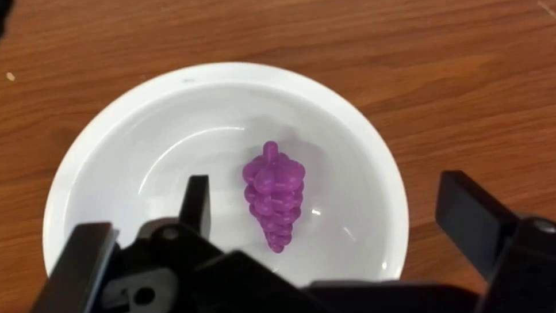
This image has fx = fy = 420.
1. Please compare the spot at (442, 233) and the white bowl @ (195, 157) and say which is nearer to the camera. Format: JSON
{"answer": "white bowl @ (195, 157)"}
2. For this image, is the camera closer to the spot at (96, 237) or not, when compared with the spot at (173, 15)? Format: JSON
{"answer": true}
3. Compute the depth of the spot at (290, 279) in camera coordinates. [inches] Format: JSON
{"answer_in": 12.4}
